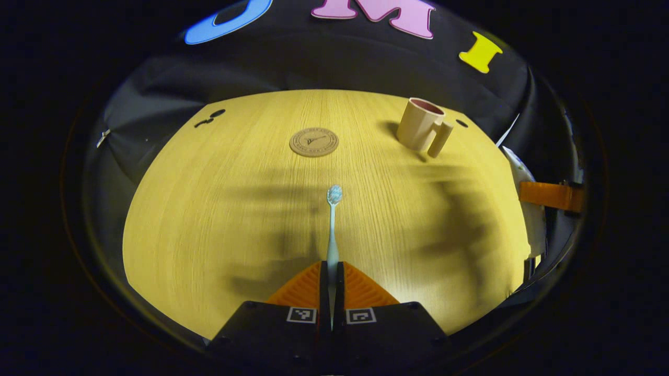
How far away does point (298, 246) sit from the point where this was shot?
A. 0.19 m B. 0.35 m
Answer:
A
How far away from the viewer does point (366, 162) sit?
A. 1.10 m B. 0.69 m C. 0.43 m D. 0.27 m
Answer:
D
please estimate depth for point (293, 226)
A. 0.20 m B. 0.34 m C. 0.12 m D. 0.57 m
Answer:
A
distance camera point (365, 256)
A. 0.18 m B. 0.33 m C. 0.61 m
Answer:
A
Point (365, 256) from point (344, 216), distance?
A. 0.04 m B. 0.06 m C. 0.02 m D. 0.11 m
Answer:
B
